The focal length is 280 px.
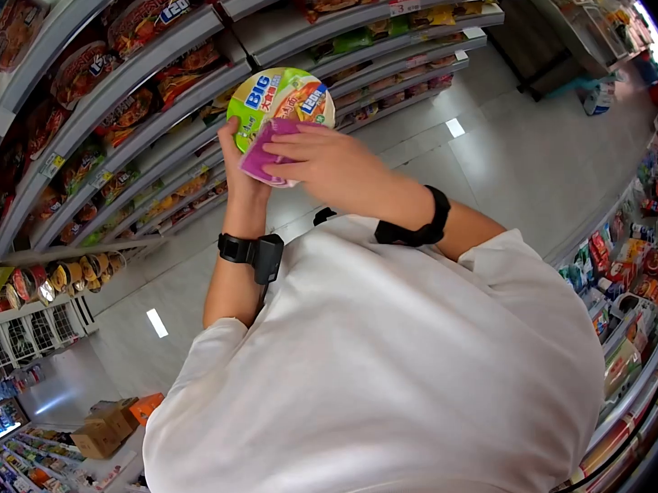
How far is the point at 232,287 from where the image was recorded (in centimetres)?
37.9

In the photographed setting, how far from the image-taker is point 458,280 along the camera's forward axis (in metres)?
0.247

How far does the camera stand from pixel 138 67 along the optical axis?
0.287 metres

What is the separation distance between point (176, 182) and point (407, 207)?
0.795 meters

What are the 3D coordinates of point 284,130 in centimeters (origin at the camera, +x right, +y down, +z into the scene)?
(-5.2, -14.4, 31.8)

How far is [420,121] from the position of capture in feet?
4.237

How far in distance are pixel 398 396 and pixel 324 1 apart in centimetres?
60.6

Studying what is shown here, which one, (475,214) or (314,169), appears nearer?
(314,169)

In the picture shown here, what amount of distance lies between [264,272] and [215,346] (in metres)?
0.122

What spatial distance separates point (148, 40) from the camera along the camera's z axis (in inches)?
9.82

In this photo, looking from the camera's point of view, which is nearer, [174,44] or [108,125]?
[174,44]

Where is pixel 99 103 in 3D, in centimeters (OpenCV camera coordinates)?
(-36.6, -23.9, 29.1)

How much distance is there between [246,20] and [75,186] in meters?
0.549

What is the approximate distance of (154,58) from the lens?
286 mm

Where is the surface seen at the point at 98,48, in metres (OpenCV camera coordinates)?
(-0.321, -0.295, 0.216)

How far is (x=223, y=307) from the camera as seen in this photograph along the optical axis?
1.247ft

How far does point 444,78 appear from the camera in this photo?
103.1 centimetres

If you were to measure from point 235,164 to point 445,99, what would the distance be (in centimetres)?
137.2

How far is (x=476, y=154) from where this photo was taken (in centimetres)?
129.7

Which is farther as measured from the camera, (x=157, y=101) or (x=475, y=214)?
(x=157, y=101)

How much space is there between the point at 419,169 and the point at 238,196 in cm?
121.7
